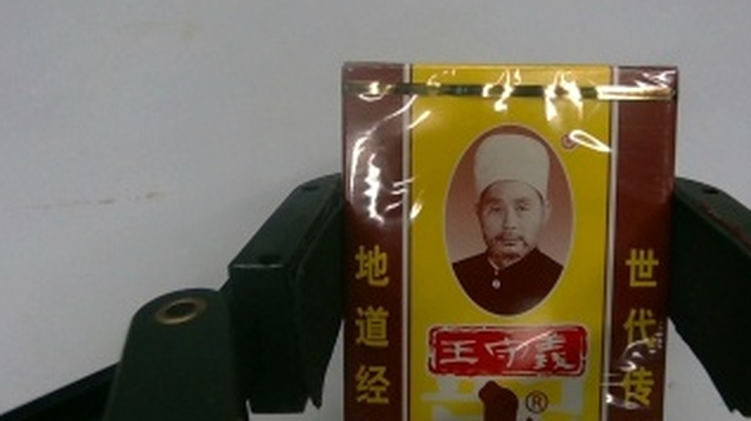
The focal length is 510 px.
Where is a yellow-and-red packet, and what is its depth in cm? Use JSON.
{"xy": [510, 159], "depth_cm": 8.3}
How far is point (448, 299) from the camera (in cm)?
8.5
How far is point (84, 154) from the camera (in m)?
0.171
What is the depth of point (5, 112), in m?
0.178
